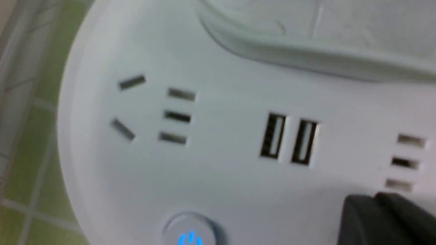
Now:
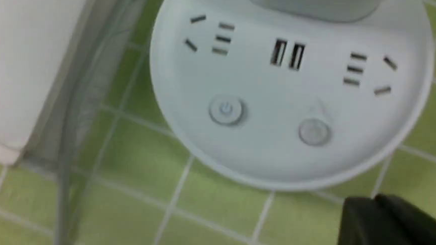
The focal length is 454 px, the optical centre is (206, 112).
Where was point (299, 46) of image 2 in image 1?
[309, 124]
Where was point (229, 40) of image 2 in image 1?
[188, 119]
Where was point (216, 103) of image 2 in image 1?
[173, 233]
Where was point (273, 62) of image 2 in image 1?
[265, 153]
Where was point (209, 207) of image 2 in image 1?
out of view
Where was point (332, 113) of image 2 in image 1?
hidden
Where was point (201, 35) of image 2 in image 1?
[138, 111]
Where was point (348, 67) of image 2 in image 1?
[393, 160]
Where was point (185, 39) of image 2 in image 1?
[113, 120]
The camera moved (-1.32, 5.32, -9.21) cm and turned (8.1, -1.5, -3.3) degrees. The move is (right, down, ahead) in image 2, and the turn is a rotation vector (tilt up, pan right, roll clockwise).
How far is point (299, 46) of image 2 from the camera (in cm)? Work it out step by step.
In image 1: (309, 124)
Lens distortion: small
Corrected for the turn = (309, 124) rotated by (-8.1, 1.5, 3.3) degrees = (320, 196)
Parallax in y = 196 - 46 = 150 px
Pixels from centre = 196 - 112 = 84 px
Depth = (focal length × move down - pixels from centre × move ahead) / parallax = (454 × 5.32 - 84 × (-9.21)) / 150 = (2415.28 - (-773.64)) / 150 = 3188.92 / 150 = 21.3 cm
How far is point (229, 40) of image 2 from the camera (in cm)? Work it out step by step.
In image 1: (188, 119)
Lens distortion: small
Corrected for the turn = (188, 119) rotated by (-8.1, 1.5, 3.3) degrees = (198, 183)
Parallax in y = 183 - 40 = 143 px
Pixels from centre = 183 - 112 = 71 px
Depth = (focal length × move down - pixels from centre × move ahead) / parallax = (454 × 5.32 - 71 × (-9.21)) / 143 = (2415.28 - (-653.91)) / 143 = 3069.19 / 143 = 21.5 cm
